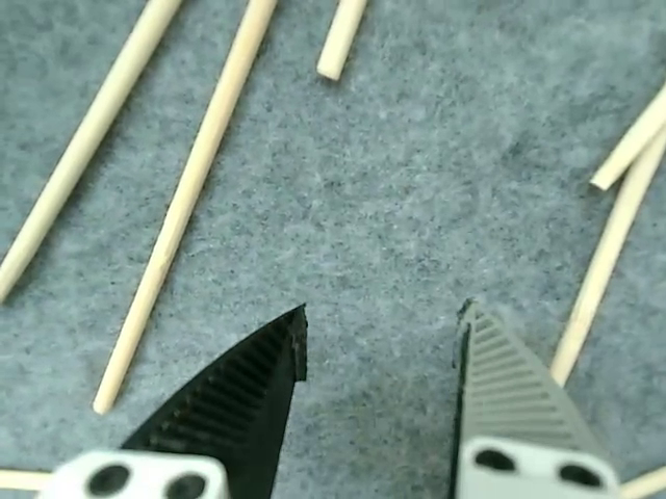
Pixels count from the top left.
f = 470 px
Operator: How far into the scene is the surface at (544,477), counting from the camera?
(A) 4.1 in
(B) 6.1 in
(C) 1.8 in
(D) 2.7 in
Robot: D
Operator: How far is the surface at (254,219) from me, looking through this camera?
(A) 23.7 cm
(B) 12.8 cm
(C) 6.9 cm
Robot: B
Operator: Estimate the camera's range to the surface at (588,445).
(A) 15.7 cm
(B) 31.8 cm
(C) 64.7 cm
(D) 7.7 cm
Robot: D
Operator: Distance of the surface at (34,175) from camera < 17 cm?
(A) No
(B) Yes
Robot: B
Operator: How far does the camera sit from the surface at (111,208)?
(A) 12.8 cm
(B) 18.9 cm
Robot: A
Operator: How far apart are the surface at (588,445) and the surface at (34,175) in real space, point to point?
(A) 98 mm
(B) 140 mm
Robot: B
